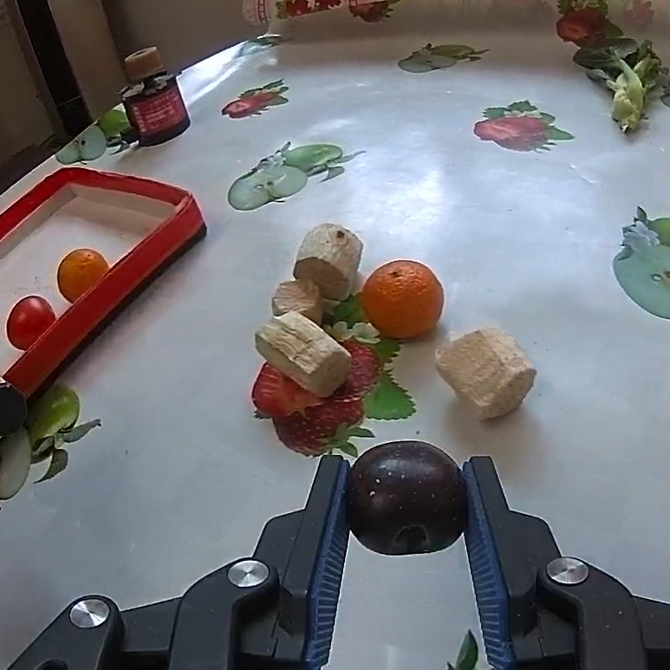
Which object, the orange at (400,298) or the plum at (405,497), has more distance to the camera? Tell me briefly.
Farther: the orange

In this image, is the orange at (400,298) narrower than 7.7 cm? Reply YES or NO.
YES

